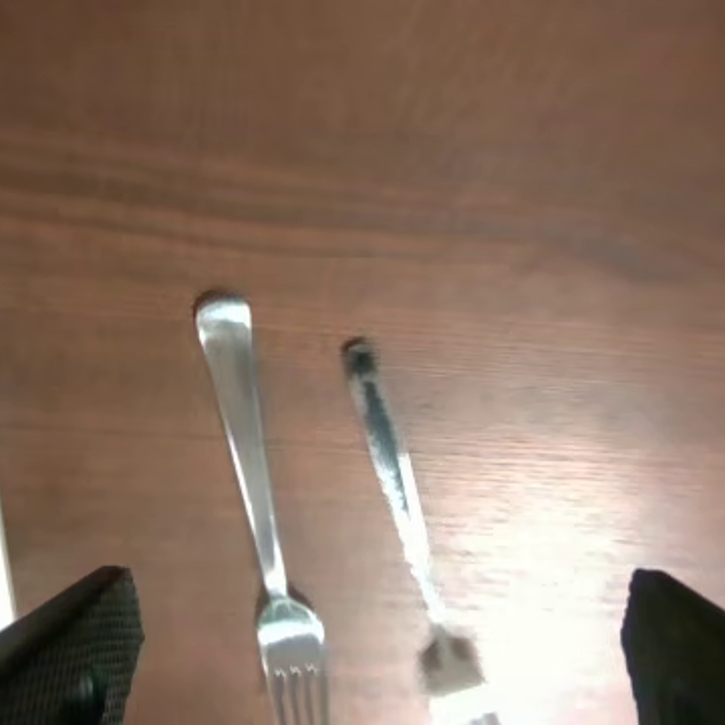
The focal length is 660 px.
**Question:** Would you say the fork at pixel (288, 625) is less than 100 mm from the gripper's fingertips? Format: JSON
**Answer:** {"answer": false}

